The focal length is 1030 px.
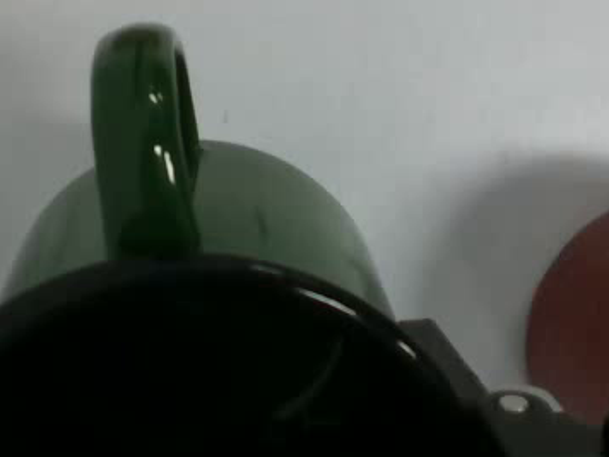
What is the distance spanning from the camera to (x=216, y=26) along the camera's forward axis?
302 millimetres

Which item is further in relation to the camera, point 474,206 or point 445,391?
point 474,206

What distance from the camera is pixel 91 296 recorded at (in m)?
0.131

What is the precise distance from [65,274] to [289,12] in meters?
0.187

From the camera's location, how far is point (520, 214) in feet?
1.034

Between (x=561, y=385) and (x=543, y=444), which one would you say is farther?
(x=561, y=385)

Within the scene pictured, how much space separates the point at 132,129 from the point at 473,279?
0.193 meters

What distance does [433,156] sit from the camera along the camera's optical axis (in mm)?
312

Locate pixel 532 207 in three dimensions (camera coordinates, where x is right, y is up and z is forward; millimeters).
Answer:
(68, 6, 315)

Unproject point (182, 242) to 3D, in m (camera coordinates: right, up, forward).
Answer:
(-0.016, -0.002, 0.138)

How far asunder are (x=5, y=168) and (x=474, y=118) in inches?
5.46

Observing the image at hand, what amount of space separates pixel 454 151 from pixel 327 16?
0.179ft

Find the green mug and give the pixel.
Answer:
(247, 219)

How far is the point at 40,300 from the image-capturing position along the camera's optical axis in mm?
132

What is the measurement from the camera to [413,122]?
0.310 m

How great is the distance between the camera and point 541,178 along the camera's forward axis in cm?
31.5

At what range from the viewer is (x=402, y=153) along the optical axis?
0.311m
